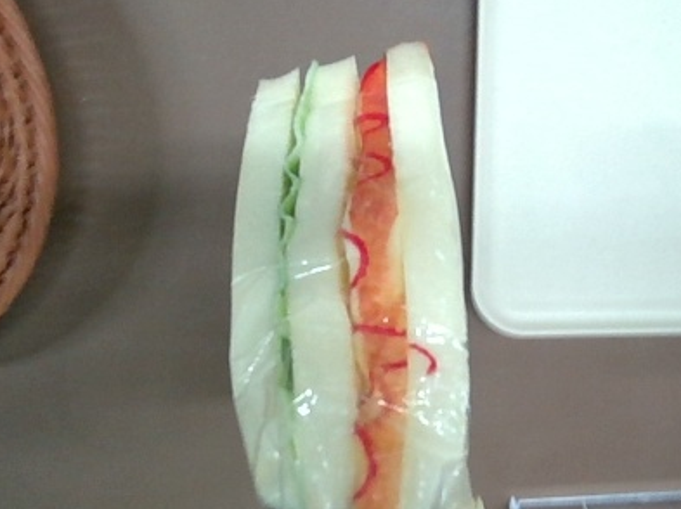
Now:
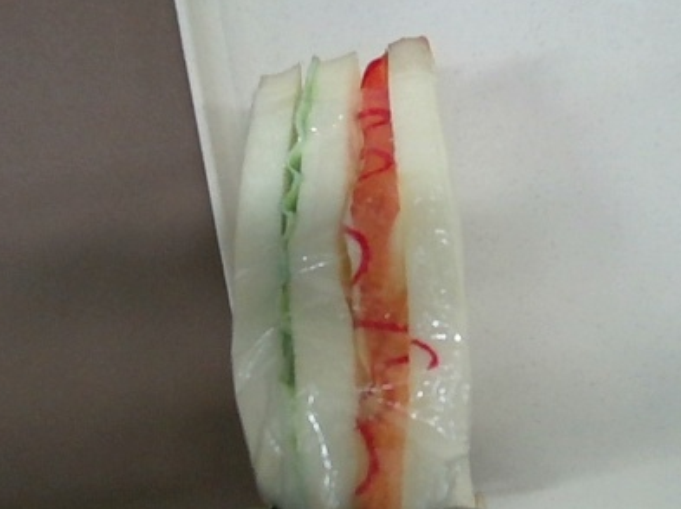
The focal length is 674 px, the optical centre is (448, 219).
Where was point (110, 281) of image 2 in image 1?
hidden
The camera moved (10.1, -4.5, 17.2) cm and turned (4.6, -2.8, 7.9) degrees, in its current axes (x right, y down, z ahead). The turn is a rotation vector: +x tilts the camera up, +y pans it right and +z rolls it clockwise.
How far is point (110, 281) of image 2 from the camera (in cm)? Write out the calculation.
Same point in image 1: hidden, so can't triangulate
Estimated depth ≈ 22.9 cm
